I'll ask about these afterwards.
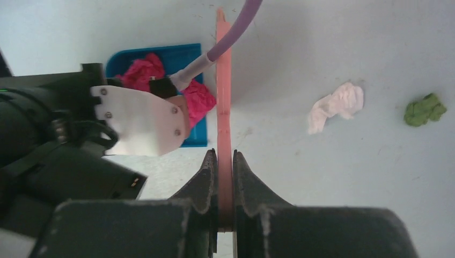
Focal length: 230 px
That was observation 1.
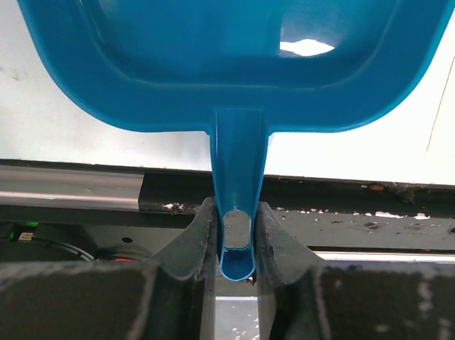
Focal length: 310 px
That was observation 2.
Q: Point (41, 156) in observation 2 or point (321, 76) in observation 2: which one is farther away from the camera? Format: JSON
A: {"answer": "point (41, 156) in observation 2"}
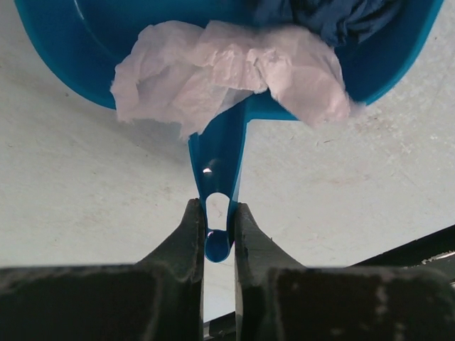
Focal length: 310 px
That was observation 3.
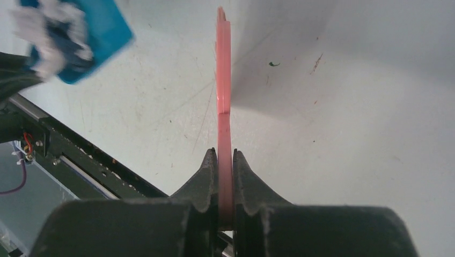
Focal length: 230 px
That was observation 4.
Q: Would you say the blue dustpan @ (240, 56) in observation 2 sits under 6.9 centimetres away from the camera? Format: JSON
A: {"answer": false}
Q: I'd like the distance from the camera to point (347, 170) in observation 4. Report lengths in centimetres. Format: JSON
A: {"answer_cm": 25.0}
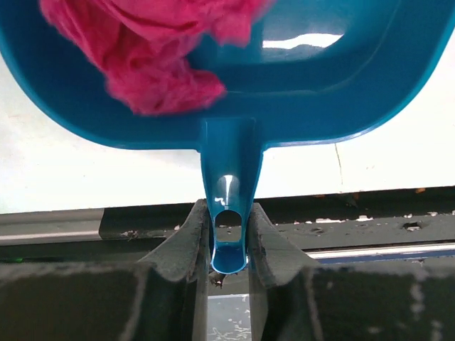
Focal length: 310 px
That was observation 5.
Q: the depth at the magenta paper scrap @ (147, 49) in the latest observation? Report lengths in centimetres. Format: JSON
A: {"answer_cm": 10.3}
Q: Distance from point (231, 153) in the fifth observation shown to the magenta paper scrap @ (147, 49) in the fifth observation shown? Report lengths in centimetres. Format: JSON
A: {"answer_cm": 4.5}
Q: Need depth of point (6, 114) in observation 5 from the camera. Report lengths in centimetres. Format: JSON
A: {"answer_cm": 13.1}
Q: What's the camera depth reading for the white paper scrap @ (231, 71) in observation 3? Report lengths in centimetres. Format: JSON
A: {"answer_cm": 8.8}
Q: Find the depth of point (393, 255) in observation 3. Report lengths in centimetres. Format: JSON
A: {"answer_cm": 22.0}
